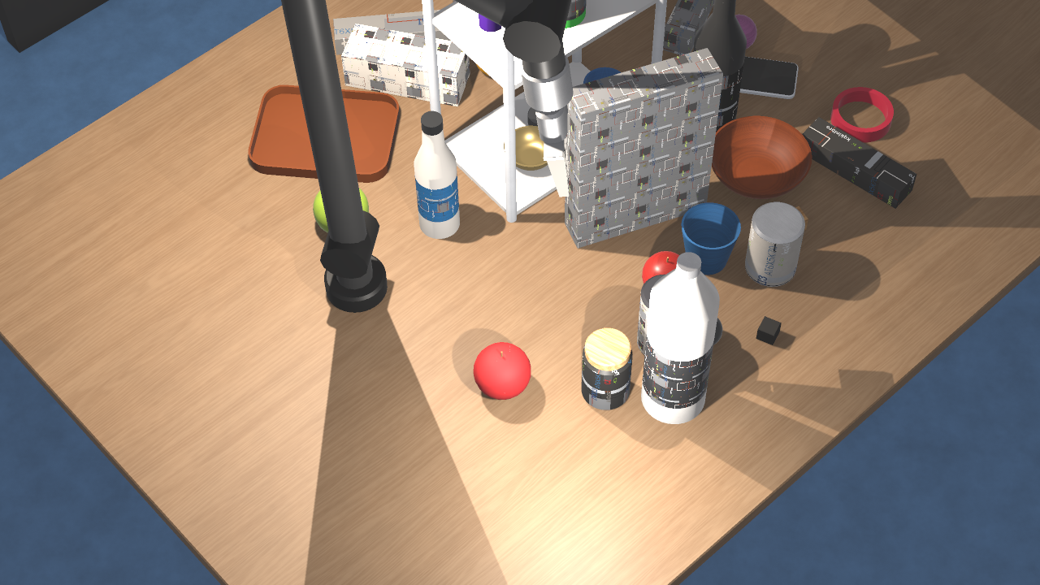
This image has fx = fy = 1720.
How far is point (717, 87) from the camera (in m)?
2.33
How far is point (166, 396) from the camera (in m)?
2.37
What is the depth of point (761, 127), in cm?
260.1
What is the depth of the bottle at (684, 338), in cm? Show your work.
Real span ≈ 8.6 cm
Edge pixels: (646, 334), (713, 341)
Span in the image = √((713 - 646)² + (341 - 334)²) = 67 px
Depth = focal length × real span / span in the image = 1720 × 8.6 / 67 = 220.8 cm
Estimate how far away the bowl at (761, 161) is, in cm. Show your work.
Real span ≈ 13.0 cm
Edge pixels: (757, 198), (767, 117)
Span in the image = √((767 - 757)² + (198 - 117)²) = 82 px
Depth = focal length × real span / span in the image = 1720 × 13.0 / 82 = 272.7 cm
